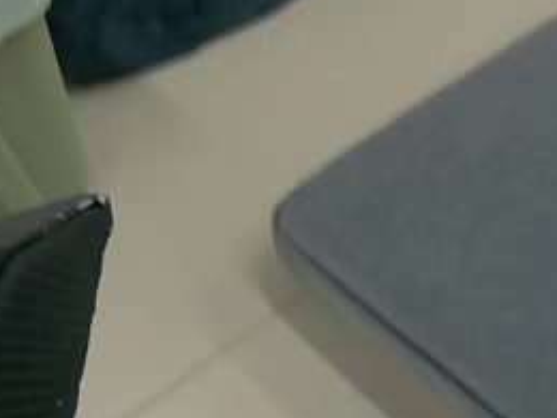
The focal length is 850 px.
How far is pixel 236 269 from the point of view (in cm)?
40.8

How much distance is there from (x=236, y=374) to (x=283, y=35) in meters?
0.26

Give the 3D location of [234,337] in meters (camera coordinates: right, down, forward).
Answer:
(-0.019, 0.056, 0.382)

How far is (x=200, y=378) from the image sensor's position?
0.37m

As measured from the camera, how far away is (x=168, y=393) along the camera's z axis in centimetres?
36.8

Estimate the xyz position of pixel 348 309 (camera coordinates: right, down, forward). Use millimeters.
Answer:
(29, 40, 346)

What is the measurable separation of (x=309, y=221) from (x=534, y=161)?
0.10m

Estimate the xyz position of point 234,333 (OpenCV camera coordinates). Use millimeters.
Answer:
(-19, 55, 383)

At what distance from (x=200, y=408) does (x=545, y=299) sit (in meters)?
0.15

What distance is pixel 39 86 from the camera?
37.6 centimetres

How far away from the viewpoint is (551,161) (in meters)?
0.36

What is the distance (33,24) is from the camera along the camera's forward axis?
14.40 inches

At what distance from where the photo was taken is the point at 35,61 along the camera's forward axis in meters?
0.37

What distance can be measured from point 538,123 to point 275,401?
0.17m

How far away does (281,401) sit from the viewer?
0.35 m

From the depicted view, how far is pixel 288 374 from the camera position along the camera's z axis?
363 mm
